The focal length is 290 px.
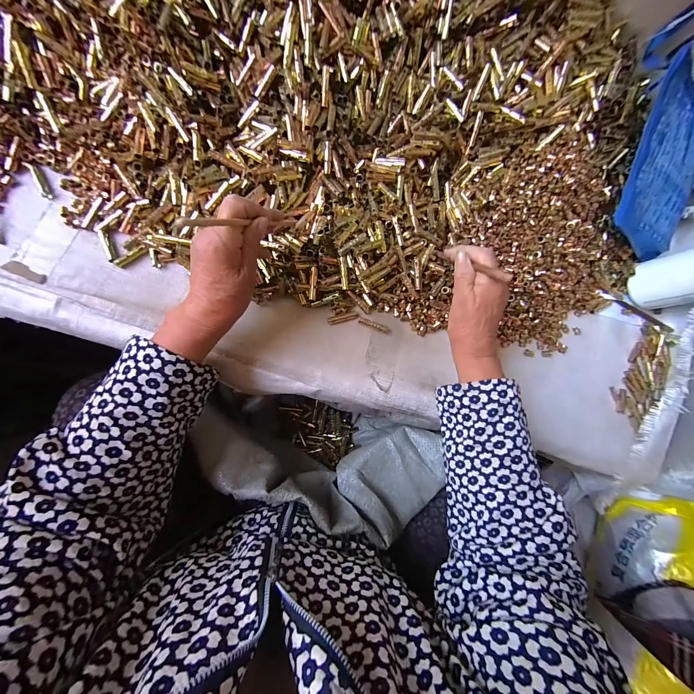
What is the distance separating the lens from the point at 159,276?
1.139ft

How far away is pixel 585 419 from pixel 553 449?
0.213 feet

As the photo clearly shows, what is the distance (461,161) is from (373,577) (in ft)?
1.693

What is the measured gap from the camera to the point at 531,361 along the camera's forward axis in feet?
1.390

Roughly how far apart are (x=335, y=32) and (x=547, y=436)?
1.938 ft

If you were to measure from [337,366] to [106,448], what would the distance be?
0.760ft

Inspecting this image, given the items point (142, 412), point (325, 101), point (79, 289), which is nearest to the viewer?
point (142, 412)

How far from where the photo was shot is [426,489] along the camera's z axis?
15.66 inches

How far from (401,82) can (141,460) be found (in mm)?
539

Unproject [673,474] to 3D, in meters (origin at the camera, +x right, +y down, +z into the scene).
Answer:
(0.470, 0.183, 0.421)

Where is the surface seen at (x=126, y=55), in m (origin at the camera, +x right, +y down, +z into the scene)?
(-0.250, -0.331, 0.332)

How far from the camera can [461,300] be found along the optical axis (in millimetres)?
311

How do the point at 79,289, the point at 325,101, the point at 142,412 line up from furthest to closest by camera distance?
the point at 325,101 > the point at 79,289 > the point at 142,412

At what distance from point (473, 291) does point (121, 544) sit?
387 mm

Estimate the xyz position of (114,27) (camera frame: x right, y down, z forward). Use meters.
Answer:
(-0.255, -0.350, 0.321)

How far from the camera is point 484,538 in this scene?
0.944 feet

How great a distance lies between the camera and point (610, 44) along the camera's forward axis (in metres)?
0.361

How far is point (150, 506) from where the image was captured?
28.5cm

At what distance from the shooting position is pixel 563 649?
194 millimetres

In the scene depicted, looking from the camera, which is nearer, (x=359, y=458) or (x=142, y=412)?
(x=142, y=412)

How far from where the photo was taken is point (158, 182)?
345 mm

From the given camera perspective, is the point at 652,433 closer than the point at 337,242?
No

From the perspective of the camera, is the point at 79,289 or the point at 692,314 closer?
the point at 79,289
